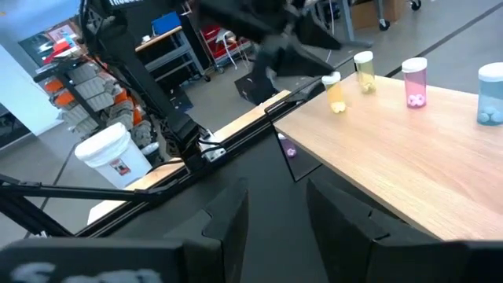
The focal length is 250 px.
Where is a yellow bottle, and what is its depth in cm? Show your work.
Pixel: (364, 58)
Edge pixels: (363, 52), (366, 93)
Size in pixels = sqrt((366 - 363)^2 + (93 - 52)^2) = 41 px
True size ≈ 6.5 cm
Distance from the camera = focal length * true size / size in pixels = 250 * 6.5 / 41 = 39.6 cm
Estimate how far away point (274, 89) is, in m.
2.866
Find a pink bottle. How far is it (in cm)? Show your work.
Pixel: (414, 65)
Edge pixels: (414, 57), (414, 108)
Size in pixels = 108 - 57 = 51 px
True size ≈ 6.6 cm
Distance from the camera = focal length * true size / size in pixels = 250 * 6.6 / 51 = 32.4 cm
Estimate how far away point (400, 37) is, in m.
2.839
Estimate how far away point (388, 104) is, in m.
0.367
